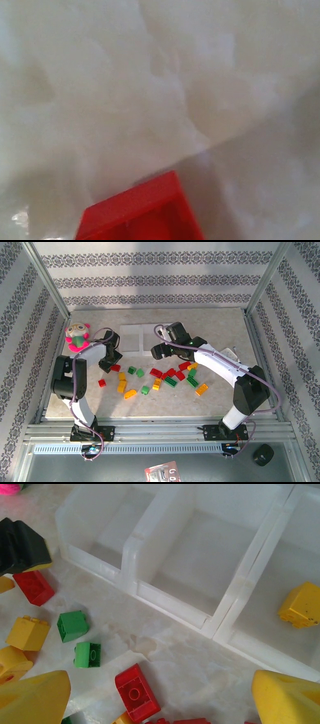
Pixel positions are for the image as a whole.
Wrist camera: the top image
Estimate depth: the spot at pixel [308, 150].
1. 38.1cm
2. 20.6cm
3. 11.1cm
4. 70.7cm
3. 11.1cm

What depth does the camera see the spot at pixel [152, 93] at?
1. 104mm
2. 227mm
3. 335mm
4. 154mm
1. 104mm

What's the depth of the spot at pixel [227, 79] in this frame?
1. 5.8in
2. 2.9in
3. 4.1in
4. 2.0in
3. 4.1in

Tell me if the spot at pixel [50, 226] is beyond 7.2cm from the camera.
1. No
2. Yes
2. Yes

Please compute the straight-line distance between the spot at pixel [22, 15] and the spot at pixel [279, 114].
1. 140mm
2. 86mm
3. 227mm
2. 86mm

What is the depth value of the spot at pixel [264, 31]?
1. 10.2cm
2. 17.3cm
1. 10.2cm

